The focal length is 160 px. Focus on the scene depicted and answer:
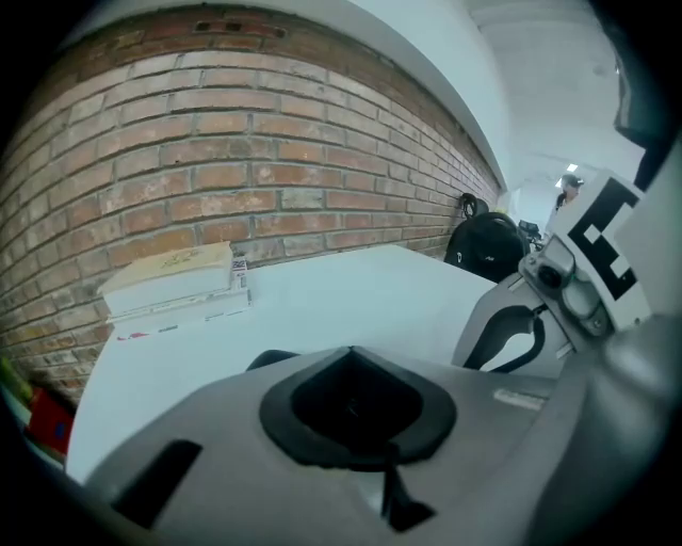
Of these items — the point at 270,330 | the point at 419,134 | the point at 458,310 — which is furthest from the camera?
the point at 419,134

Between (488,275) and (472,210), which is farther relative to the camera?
(472,210)

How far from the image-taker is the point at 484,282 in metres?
0.347

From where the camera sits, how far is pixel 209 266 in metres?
0.183

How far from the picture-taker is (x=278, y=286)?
0.300m

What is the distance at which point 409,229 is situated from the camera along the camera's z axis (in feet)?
2.211

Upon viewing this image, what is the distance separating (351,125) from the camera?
361 mm

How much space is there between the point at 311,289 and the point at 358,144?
0.429m

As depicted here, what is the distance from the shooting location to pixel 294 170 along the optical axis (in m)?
0.337

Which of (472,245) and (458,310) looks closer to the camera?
(458,310)

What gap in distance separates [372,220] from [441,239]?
0.627 m

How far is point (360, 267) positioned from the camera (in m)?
0.409

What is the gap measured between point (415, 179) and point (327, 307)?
0.632 meters

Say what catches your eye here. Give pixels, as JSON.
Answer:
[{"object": "case", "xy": [274, 360]}]

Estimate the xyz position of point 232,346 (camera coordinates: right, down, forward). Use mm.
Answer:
(-140, 93, 165)

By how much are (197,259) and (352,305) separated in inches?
10.13

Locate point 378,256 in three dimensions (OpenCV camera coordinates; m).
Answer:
(0.101, -0.045, 0.486)

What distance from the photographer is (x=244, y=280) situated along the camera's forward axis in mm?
239
